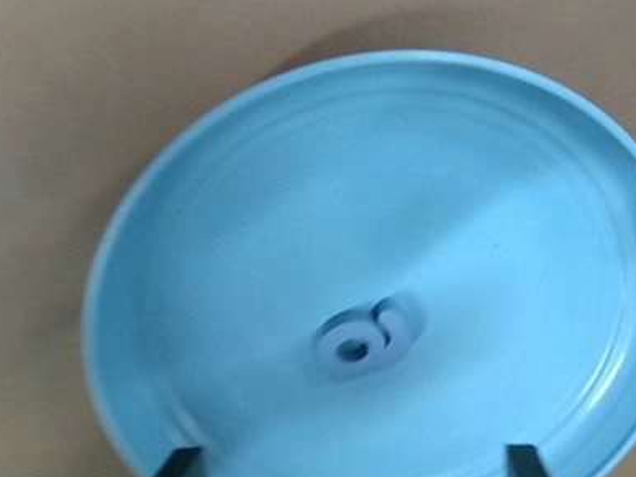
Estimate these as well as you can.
Q: What is the distance between the camera and point <207, 46>? Reply in plain English.
A: Maybe 7.3 inches.
Q: What is the distance between the camera and point <238, 295>? Reply in plain English.
A: Maybe 8.5 inches.
Q: What is the distance between the camera and point <176, 179>? Reply in plain English.
A: Maybe 7.4 inches.
Q: What is the distance between the camera and point <358, 76>? Reply in plain English.
A: Maybe 6.9 inches.
